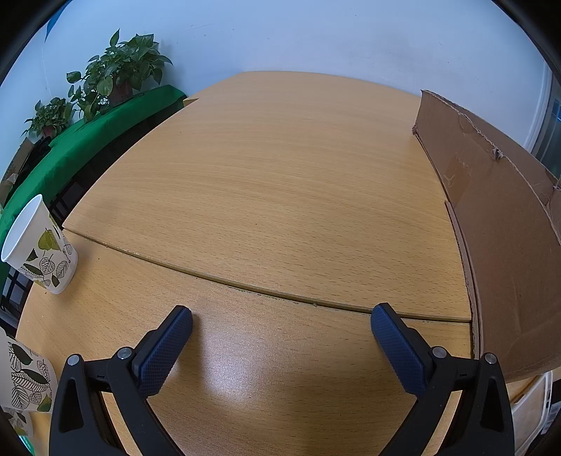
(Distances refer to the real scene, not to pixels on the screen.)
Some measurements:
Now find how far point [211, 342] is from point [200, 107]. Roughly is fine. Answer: It comes to 380 mm.
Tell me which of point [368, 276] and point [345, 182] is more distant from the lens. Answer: Point [345, 182] is the more distant one.
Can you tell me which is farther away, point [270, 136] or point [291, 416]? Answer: It would be point [270, 136].
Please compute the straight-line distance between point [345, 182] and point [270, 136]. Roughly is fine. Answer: About 107 mm apart.
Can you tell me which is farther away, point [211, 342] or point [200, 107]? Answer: Point [200, 107] is further.
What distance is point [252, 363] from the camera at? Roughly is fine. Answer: Close to 91 mm.
